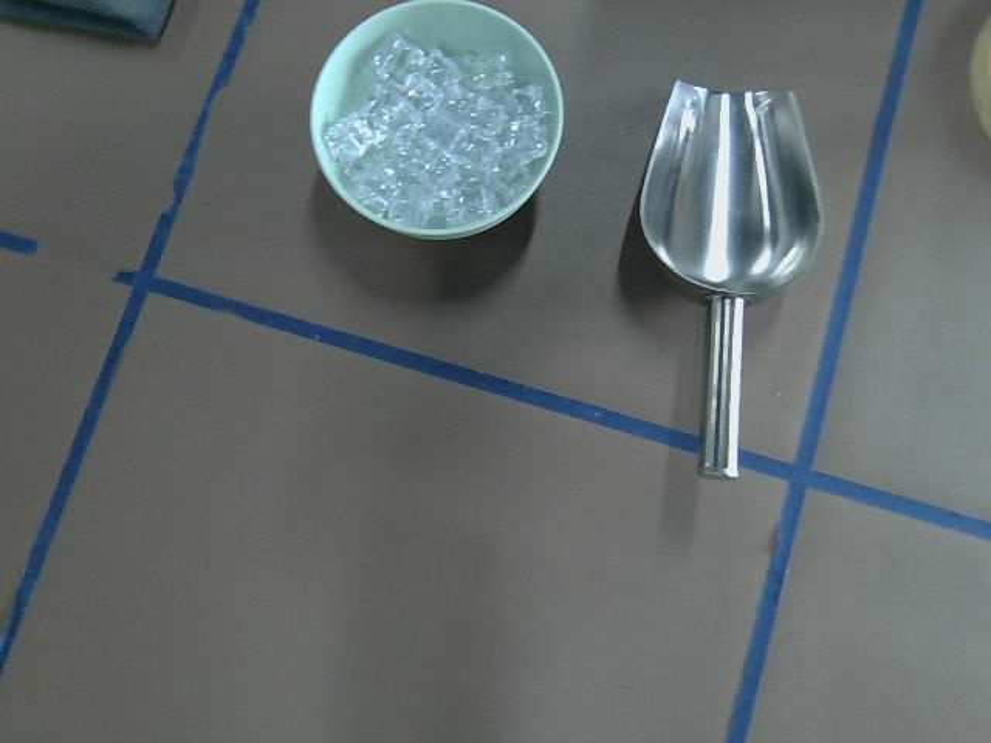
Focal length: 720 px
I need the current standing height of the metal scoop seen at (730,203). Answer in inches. 2.2
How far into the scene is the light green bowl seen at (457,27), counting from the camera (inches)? 15.9
